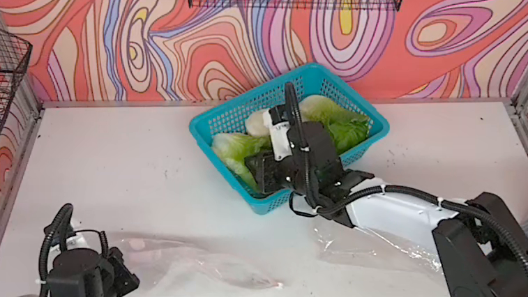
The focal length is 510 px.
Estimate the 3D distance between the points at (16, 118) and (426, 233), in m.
0.987
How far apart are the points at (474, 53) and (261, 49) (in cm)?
48.4
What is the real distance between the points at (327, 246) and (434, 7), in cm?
55.5
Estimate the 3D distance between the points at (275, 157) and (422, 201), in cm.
29.8
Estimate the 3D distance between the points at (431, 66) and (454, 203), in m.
0.686
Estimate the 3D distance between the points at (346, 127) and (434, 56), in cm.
30.4
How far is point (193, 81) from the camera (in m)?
1.218
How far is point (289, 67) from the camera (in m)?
1.196
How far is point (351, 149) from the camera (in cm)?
100.4
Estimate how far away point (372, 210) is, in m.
0.684
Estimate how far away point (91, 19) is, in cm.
108.5
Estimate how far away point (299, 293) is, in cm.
92.4
